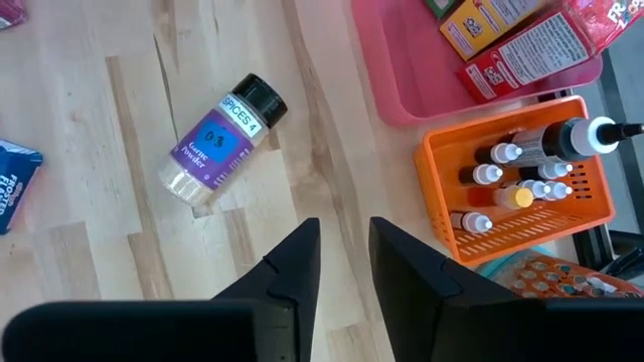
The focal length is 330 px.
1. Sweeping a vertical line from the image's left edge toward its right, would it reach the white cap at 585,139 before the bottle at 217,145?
no
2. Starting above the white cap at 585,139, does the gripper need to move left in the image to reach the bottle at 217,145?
yes
